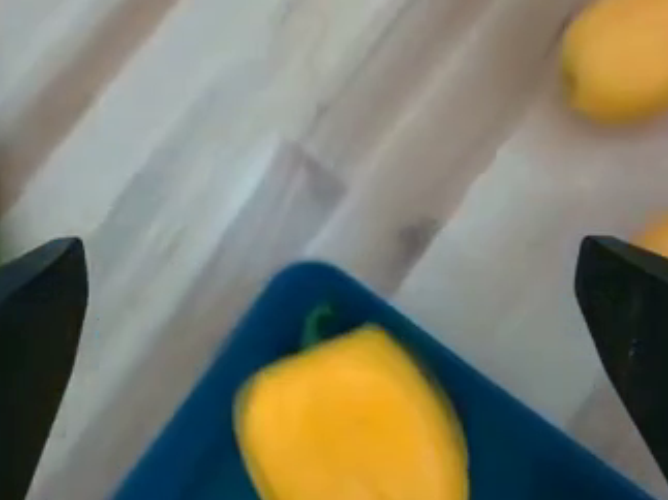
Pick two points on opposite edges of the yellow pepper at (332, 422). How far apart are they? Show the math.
True size ≈ 7.8 cm
Endpoints: (234, 422), (460, 422)
Apparent size = 460 - 234 = 226 px
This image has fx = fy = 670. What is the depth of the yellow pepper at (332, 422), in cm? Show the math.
Distance = focal length · true size / apparent size = 670 · 7.8 / 226 = 23.1 cm
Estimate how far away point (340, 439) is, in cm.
22.2
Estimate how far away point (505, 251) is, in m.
0.299
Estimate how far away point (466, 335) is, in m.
0.292
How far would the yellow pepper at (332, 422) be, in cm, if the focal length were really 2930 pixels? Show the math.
Distance = focal length · true size / apparent size = 2930 · 7.8 / 226 = 101.1 cm
